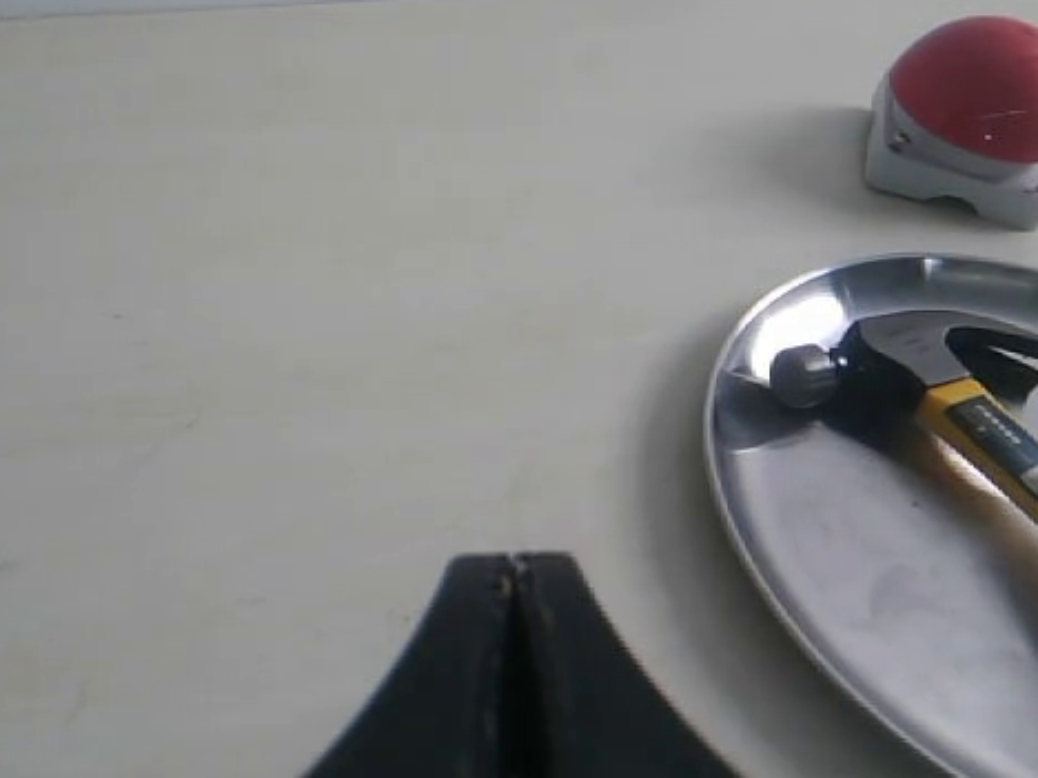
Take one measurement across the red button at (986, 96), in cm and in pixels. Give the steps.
Real size ≈ 6.9 cm
Opposite edges: (986, 16), (986, 156)
Size in the image = 156 - 16 = 140 px
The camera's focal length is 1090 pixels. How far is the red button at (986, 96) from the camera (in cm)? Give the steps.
Distance = focal length * real size / size in the image = 1090 * 6.9 / 140 = 53.7 cm
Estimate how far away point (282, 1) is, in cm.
59.8
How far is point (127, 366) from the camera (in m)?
0.392
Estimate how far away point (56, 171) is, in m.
0.469
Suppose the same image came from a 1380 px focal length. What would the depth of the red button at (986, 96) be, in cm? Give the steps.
Distance = focal length * real size / size in the image = 1380 * 6.9 / 140 = 68.0 cm
